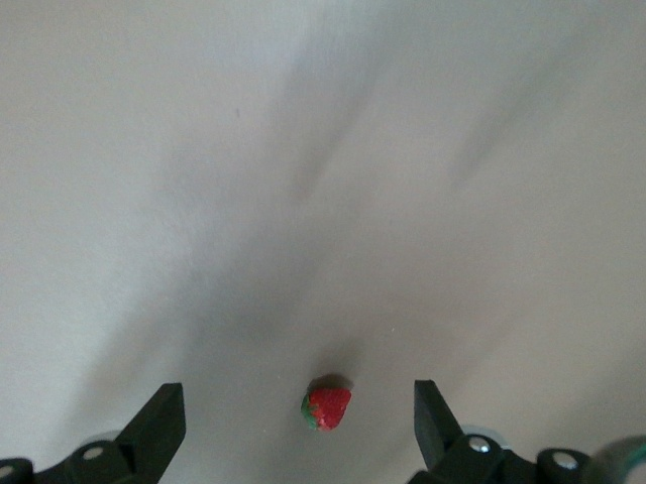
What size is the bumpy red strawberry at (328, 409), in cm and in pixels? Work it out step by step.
True size ≈ 3.2 cm
Endpoints: (302, 409), (344, 409)
Size in the image = 344 − 302 = 42 px
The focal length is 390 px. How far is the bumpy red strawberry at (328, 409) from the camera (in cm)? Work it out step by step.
Distance = focal length × true size / size in the image = 390 × 3.2 / 42 = 29.7 cm
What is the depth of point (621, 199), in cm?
25.5
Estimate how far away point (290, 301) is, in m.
0.274
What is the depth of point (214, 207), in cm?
24.3
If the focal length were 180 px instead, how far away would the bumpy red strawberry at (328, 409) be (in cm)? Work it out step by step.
Distance = focal length × true size / size in the image = 180 × 3.2 / 42 = 13.7 cm
